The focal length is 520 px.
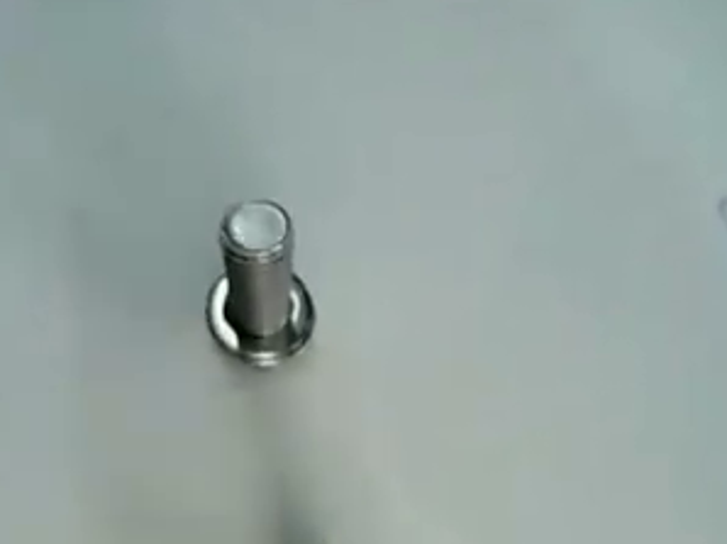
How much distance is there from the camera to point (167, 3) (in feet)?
0.946

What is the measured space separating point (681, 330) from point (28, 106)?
358 mm

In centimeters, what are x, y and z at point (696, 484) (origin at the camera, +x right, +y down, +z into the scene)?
(15.4, 8.6, 18.5)

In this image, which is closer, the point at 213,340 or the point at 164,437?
the point at 164,437

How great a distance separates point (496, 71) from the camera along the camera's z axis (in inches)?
11.46

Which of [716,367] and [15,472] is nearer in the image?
[15,472]

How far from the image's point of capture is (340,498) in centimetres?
16.2

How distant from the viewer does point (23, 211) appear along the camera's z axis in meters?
0.199

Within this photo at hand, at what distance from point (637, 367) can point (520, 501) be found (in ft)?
0.283

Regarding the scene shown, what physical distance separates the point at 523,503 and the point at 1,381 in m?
0.204

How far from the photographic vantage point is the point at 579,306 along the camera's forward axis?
0.217 m

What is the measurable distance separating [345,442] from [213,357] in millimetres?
56

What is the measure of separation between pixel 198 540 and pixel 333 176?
0.158 metres

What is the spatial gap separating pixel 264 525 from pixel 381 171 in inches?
6.18

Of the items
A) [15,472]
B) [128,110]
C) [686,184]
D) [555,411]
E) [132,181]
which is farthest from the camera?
[686,184]

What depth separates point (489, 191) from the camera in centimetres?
23.9

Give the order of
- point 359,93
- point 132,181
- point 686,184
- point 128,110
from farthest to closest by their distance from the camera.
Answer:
1. point 686,184
2. point 359,93
3. point 128,110
4. point 132,181

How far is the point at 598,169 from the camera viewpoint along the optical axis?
264 mm

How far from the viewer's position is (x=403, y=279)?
0.207 meters

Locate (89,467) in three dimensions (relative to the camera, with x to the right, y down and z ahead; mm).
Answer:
(-95, 65, 152)

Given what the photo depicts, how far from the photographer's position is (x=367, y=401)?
0.180 m

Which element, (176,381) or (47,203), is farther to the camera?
(47,203)

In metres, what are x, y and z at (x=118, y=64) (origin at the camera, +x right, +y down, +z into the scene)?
(-0.131, -0.123, 0.253)
